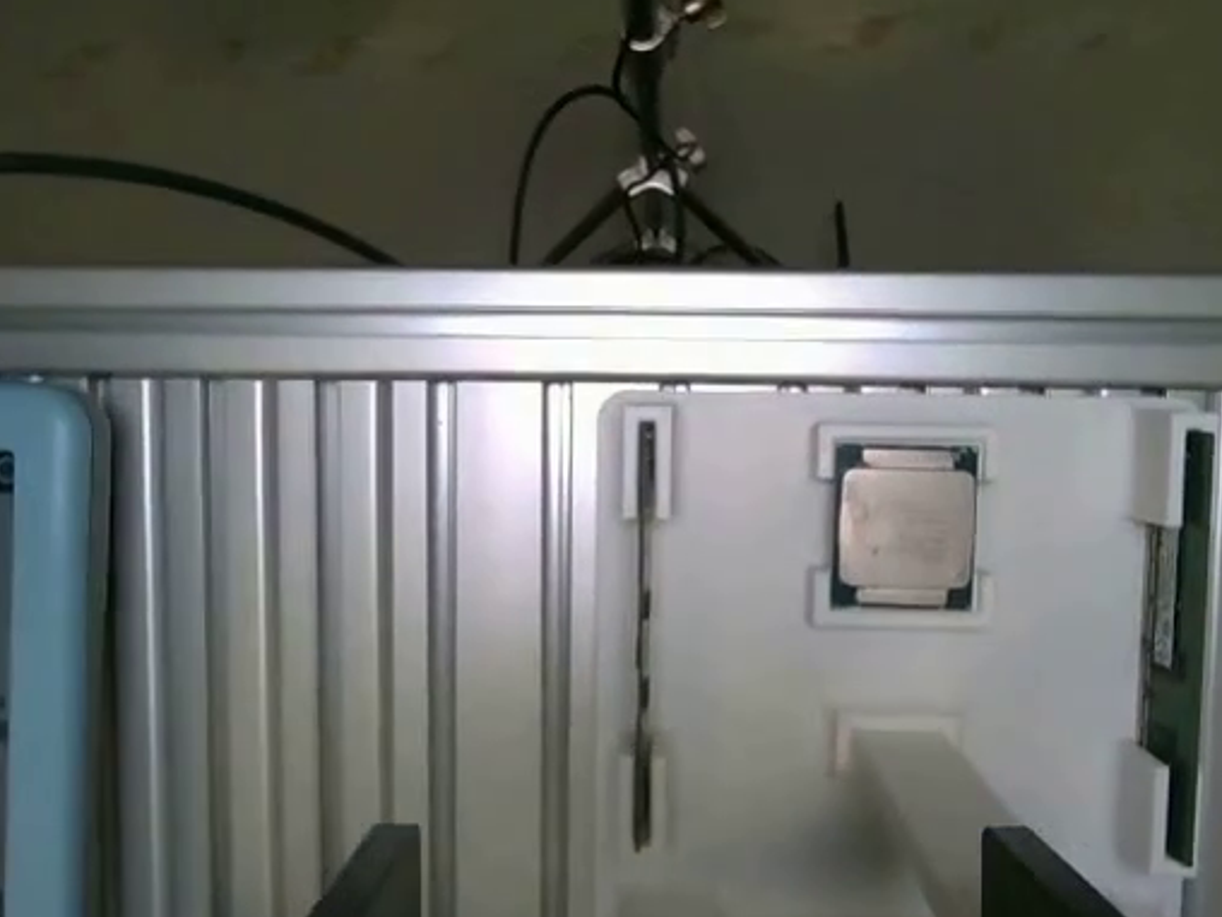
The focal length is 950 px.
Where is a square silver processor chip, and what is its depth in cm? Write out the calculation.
Position in the image: (905, 504)
Edges: (906, 451), (906, 605)
Size in the image = 605 - 451 = 154 px
Real size ≈ 4.9 cm
Distance = focal length · real size / size in the image = 950 · 4.9 / 154 = 30.2 cm
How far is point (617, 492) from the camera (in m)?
0.32
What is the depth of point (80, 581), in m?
0.29
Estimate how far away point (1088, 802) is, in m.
0.31
